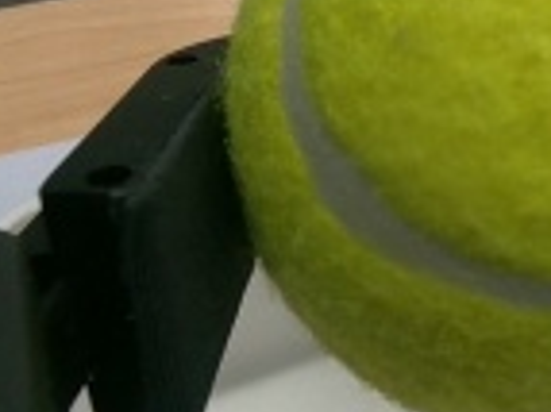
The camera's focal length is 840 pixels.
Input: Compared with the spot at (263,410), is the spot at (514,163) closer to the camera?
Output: yep
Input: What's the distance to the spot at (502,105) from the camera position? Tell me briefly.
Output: Estimated at 6.6 cm.
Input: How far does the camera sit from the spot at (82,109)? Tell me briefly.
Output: Estimated at 35.8 cm.
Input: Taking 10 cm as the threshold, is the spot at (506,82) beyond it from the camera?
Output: nope
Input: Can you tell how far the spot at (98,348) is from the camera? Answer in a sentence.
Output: I'd estimate 8.6 cm.
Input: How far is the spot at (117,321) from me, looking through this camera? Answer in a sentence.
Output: Its depth is about 8.4 cm.
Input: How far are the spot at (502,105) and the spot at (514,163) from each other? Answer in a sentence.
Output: The distance is about 0.5 cm.
